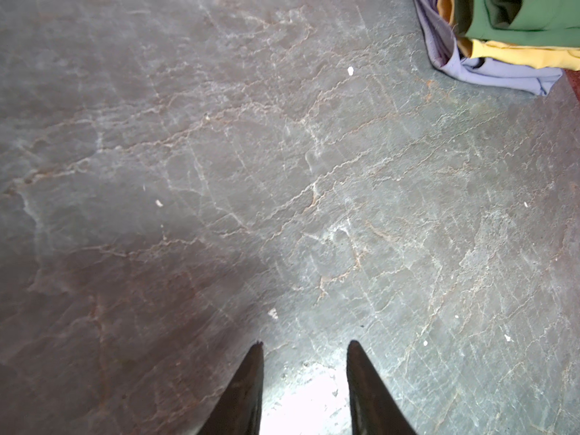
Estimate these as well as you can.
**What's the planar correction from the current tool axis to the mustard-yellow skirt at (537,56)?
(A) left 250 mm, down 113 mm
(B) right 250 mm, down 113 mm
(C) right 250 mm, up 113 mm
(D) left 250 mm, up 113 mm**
(C) right 250 mm, up 113 mm

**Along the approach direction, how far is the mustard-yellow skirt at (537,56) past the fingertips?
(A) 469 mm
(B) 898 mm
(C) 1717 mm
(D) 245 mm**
(D) 245 mm

